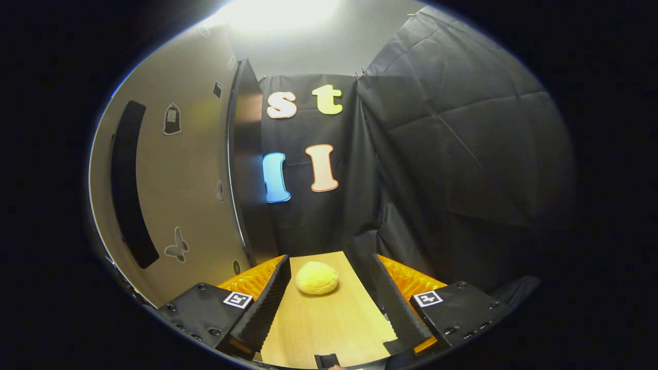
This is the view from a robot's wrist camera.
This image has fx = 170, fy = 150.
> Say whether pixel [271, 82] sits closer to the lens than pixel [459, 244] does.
No.
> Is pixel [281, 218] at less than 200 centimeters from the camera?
Yes.
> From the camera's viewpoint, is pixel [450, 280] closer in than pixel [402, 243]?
Yes.
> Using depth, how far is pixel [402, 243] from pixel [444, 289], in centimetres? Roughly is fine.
78 centimeters.
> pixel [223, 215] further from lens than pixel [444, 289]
Yes.
